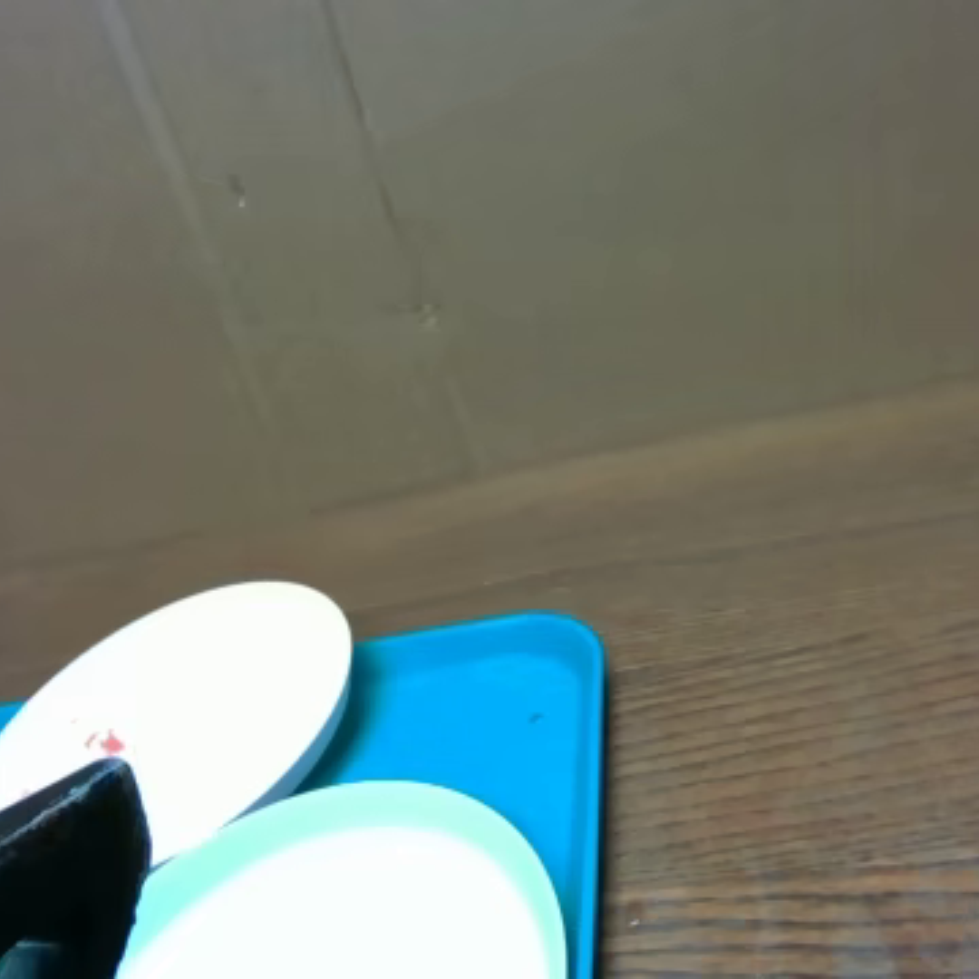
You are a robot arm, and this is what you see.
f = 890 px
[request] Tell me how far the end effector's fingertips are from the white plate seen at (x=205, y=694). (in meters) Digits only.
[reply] 0.417
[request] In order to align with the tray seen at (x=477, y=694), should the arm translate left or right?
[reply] left
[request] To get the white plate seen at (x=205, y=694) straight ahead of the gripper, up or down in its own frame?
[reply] down
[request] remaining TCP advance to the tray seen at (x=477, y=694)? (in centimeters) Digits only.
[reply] 26.8
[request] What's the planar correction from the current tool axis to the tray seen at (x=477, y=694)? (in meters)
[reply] 0.043 left, then 0.193 down
